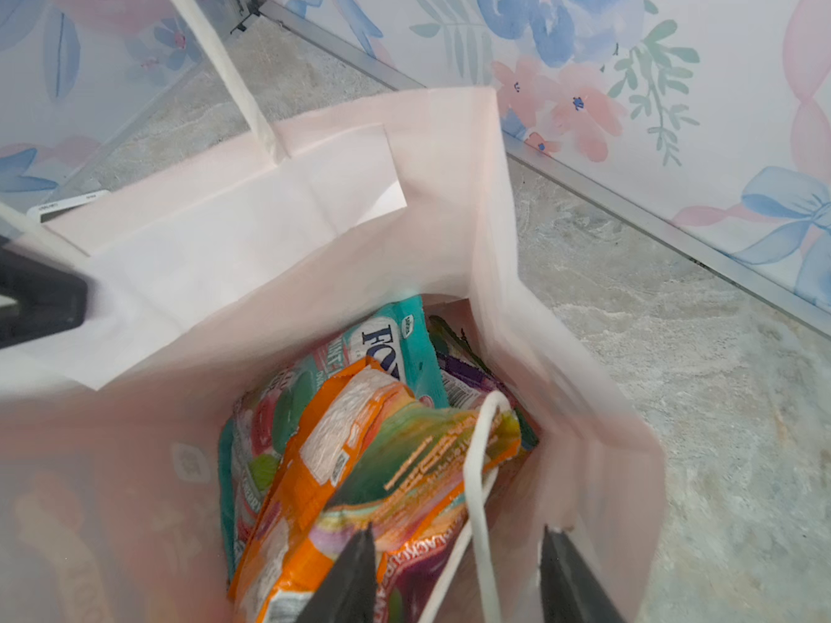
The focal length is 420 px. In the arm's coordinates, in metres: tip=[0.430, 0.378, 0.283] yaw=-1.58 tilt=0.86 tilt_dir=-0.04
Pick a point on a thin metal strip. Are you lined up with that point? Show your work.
Thin metal strip: pixel (744, 278)
Where the gripper would land if it went straight down: (451, 544)
Gap right in the image ≈ 0.306 m
Gap up in the image ≈ 0.204 m
Image right, in the arm's axes = (cos(yaw), sin(yaw)) = (cos(-1.58), sin(-1.58)) = (-0.009, -1.000)
Image up, in the arm's axes = (-sin(yaw), cos(yaw)) = (1.000, -0.009)
Move = gap right * image right + gap up * image up = 0.306 * (-0.009, -1.000) + 0.204 * (1.000, -0.009) = (0.201, -0.308) m
Target = tip + move = (0.430, 0.378) + (0.201, -0.308) = (0.631, 0.070) m
Length of the move = sqrt(0.201^2 + (-0.308)^2) = 0.368 m
Lined up (within 0.02 m)? 0.368 >= 0.02, so no
